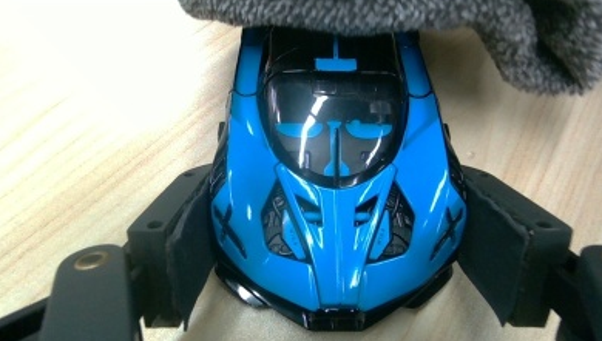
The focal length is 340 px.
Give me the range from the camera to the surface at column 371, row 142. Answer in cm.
8.3 cm
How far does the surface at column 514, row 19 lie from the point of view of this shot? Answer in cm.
8.5 cm
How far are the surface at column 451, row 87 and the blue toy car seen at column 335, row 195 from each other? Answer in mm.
89 mm
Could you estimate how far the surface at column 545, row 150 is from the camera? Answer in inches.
4.8 in
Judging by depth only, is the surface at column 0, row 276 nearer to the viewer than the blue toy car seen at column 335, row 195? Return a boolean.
false
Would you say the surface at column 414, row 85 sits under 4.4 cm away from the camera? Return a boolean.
false
